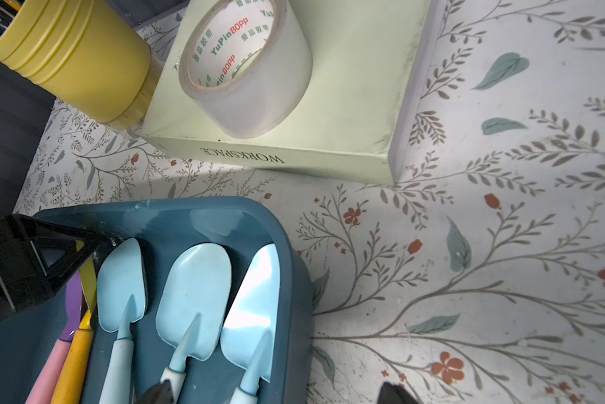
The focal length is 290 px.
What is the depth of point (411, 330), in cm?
17.9
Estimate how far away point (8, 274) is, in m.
0.195
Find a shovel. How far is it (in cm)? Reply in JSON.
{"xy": [249, 328], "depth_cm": 21.8}
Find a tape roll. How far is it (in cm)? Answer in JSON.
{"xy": [240, 56], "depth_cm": 26.2}
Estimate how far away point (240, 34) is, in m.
0.249
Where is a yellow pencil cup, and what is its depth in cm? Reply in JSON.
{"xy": [69, 43], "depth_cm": 27.3}
